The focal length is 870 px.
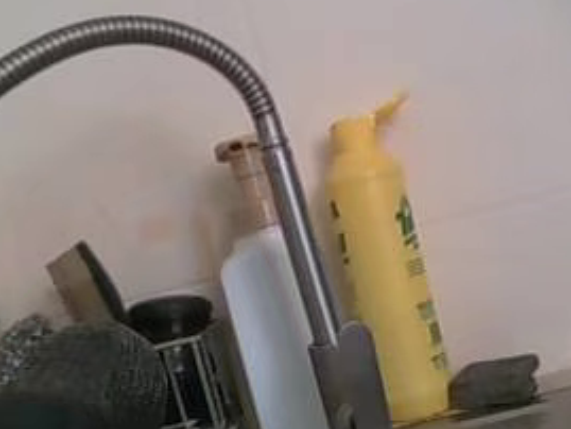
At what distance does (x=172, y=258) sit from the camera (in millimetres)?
580

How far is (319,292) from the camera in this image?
17.94 inches

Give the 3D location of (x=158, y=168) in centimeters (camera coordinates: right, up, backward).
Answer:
(-8.4, 2.9, -58.2)

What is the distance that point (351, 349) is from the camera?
444mm

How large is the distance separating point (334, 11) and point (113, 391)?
0.515 meters

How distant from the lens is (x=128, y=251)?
581mm

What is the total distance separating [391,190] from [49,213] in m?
0.228

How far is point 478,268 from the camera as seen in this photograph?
1.836 ft

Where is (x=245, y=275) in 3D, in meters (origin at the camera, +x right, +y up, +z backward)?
(-0.023, -0.037, -0.513)

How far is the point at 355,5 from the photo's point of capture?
1.881ft

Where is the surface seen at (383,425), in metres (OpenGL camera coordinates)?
(0.051, -0.110, -0.445)

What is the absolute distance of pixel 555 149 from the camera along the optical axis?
0.556 meters

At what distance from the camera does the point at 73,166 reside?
1.925 feet

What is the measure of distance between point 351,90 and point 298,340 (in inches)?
6.73

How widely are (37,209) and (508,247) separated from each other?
0.311 meters

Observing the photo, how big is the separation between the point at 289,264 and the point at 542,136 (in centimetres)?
18.9

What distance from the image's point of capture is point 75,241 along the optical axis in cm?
58.3
